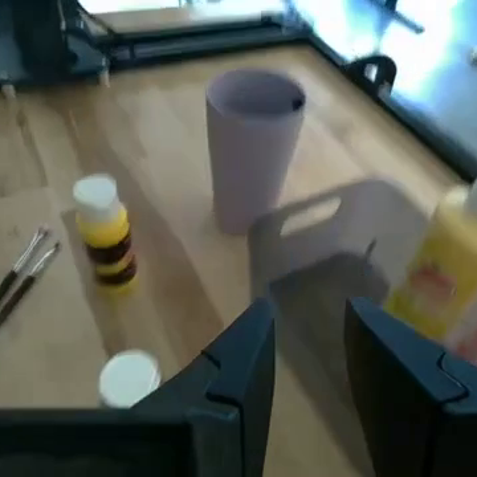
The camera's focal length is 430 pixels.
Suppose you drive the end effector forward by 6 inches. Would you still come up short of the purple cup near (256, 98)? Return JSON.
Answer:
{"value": true}
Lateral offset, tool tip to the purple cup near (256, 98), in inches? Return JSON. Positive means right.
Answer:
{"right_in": -1.1}
